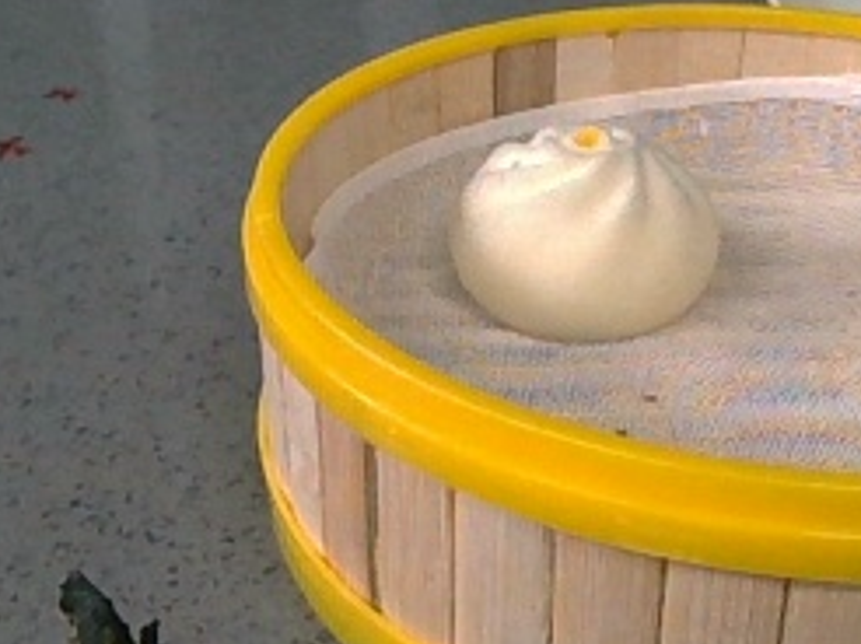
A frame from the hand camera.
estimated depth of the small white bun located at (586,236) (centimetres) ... 28.7
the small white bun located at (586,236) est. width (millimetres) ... 58
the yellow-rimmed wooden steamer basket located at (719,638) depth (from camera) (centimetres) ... 20.5
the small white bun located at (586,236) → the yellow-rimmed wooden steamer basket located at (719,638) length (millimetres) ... 109
